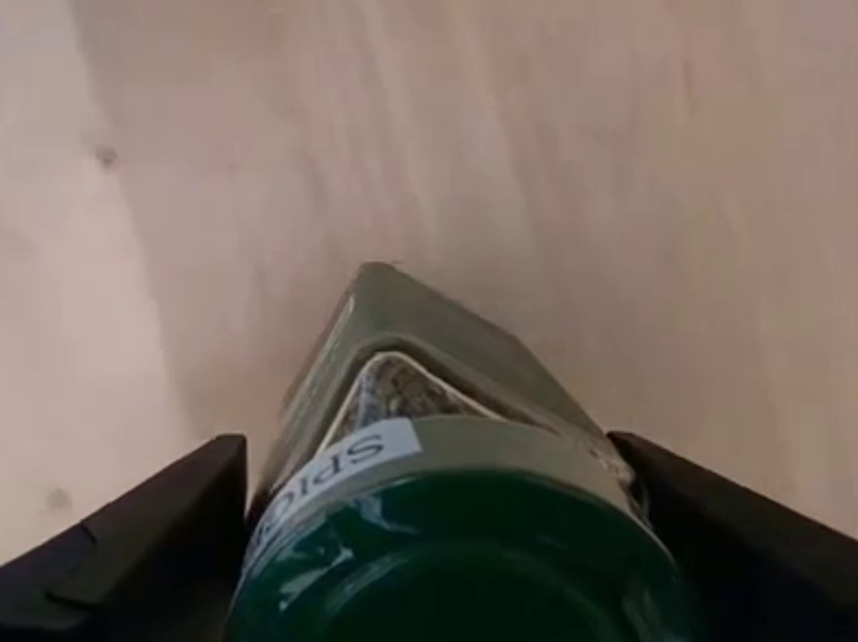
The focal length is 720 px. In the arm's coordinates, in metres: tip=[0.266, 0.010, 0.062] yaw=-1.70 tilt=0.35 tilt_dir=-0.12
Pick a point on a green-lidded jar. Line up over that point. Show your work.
Green-lidded jar: at (467, 603)
Going straight down, the gripper lands at: (427, 475)
Error right in the image ≈ -0.001 m
Error up in the image ≈ -0.003 m
Image right, in the arm's axes = (cos(yaw), sin(yaw)) = (cos(-1.70), sin(-1.70)) = (-0.129, -0.992)
Image up, in the arm's axes = (-sin(yaw), cos(yaw)) = (0.992, -0.129)
Move = error right × image right + error up × image up = -0.001 × (-0.129, -0.992) + (-0.003) × (0.992, -0.129) = (-0.003, 0.001) m
New position = tip + move = (0.266, 0.010) + (-0.003, 0.001) = (0.263, 0.011) m
Length of the move = √((-0.003)² + 0.001²) = 0.003 m
Lined up already (within 0.02 m)? 0.003 < 0.02, so yes
